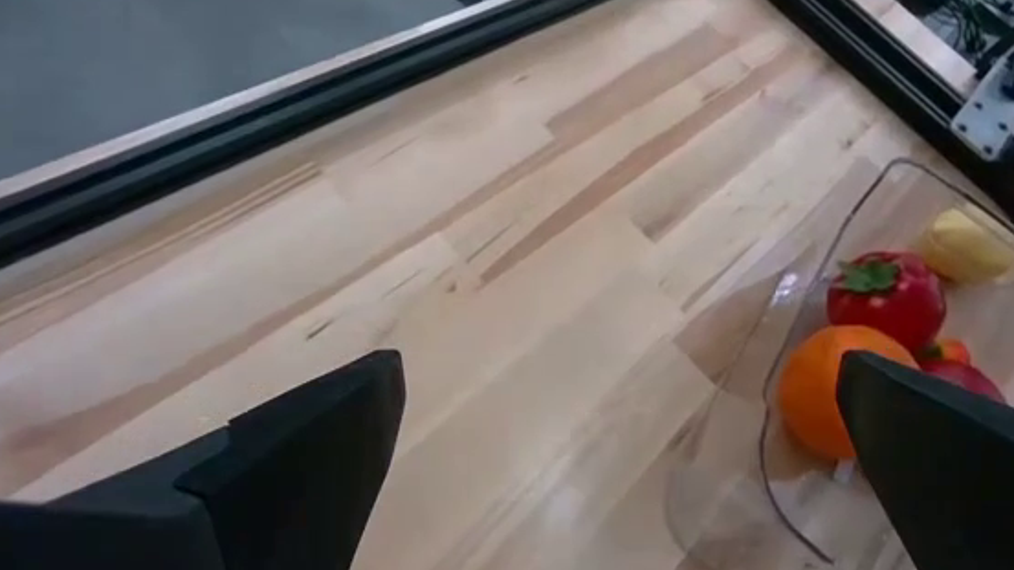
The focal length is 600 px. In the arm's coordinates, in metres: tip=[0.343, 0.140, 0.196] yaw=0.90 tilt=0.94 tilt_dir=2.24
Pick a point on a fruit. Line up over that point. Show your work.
Fruit: pixel (886, 297)
Going straight down, the gripper lands at: (466, 542)
Error right in the picture ≈ 0.232 m
Error up in the picture ≈ 0.137 m
Picture right, in the arm's axes = (cos(yaw), sin(yaw)) = (cos(0.90), sin(0.90)) = (0.622, 0.783)
Picture up, in the arm's axes = (-sin(yaw), cos(yaw)) = (-0.783, 0.622)
Move = error right * picture right + error up * picture up = 0.232 * (0.622, 0.783) + 0.137 * (-0.783, 0.622) = (0.037, 0.267) m
Goal = tip + move = (0.343, 0.140) + (0.037, 0.267) = (0.380, 0.407) m
Distance to move = sqrt(0.037^2 + 0.267^2) = 0.270 m
Already lined up (within 0.02 m)? 0.270 >= 0.02, so no
